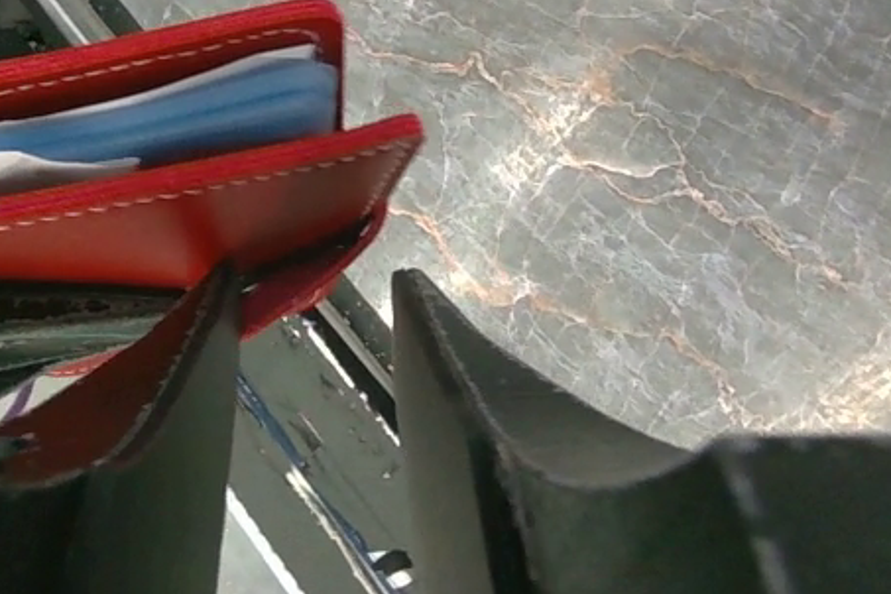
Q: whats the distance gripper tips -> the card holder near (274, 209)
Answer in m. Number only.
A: 0.030
